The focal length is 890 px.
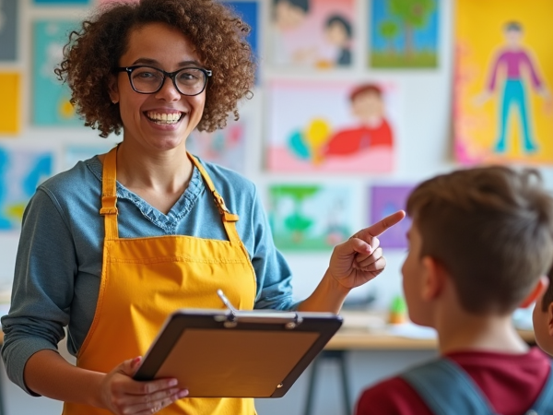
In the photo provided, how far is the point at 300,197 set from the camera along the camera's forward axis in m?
3.83

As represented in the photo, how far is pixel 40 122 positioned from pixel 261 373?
8.03 ft

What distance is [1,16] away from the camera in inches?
144

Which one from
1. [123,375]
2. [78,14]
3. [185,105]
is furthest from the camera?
[78,14]

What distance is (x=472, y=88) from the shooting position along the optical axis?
153 inches

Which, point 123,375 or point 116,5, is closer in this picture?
point 123,375

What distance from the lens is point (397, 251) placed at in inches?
154

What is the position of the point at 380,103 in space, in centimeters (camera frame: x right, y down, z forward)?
(44, -44, 385)

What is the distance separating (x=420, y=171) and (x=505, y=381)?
273 cm

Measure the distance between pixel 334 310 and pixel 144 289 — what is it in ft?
1.35

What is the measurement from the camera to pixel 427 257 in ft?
4.22

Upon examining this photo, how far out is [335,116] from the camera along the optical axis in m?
3.83

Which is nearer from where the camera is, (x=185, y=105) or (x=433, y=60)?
(x=185, y=105)

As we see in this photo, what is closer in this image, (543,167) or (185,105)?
(185,105)

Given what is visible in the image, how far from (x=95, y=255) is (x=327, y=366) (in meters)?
2.38

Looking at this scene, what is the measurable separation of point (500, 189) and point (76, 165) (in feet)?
2.95

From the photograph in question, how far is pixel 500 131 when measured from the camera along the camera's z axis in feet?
12.8

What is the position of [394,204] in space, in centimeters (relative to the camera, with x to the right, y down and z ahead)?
(51, -1, 389)

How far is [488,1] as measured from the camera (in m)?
3.89

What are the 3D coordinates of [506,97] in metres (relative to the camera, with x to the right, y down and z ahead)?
(0.98, -0.47, 3.90)

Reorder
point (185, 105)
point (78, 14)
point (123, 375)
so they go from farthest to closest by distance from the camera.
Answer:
point (78, 14)
point (185, 105)
point (123, 375)

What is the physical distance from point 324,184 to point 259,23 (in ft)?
2.43

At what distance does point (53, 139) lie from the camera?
12.2 feet
